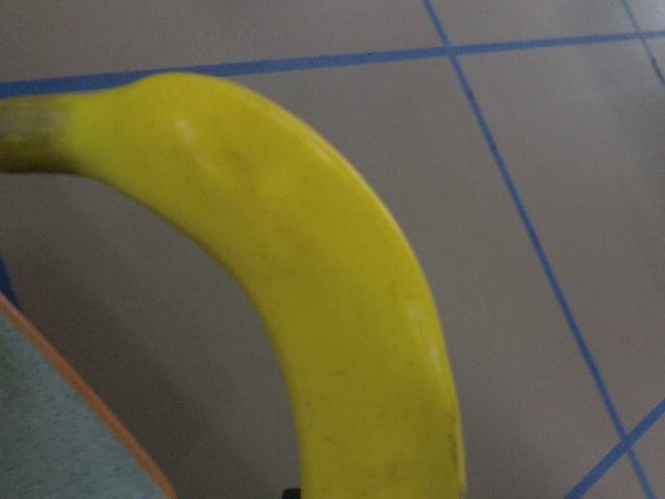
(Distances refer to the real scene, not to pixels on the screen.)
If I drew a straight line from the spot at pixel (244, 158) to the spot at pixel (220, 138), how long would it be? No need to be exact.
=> 7 mm or so.
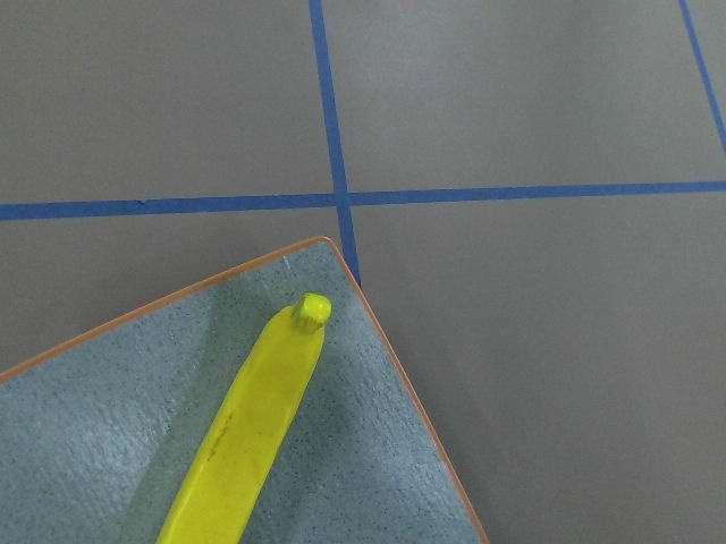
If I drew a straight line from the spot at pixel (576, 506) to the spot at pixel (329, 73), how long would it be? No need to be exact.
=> 373 mm or so.
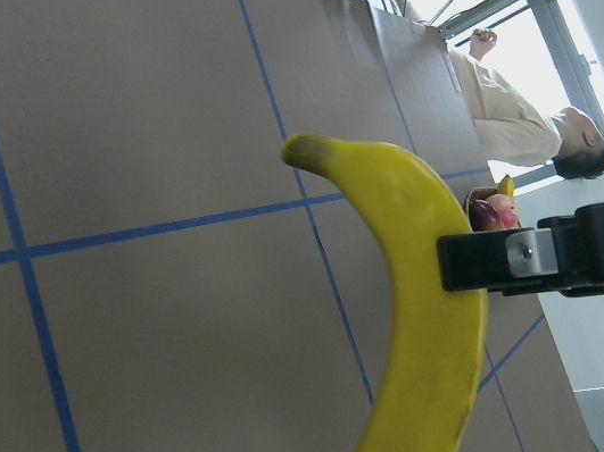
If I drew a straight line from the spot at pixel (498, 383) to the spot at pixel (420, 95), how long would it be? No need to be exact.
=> 622 mm or so.
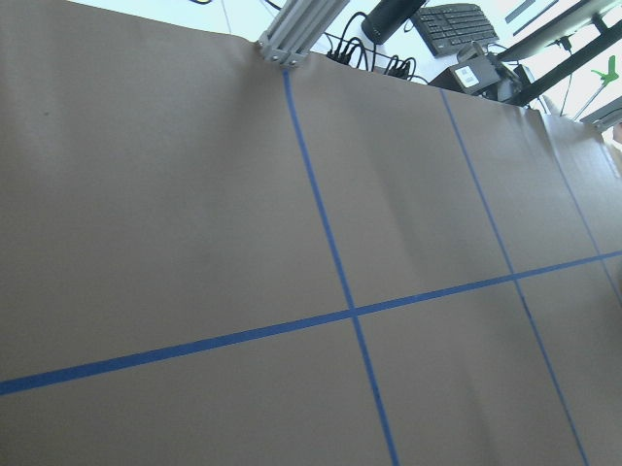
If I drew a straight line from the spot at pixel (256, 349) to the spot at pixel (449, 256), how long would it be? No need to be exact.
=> 382 mm or so.
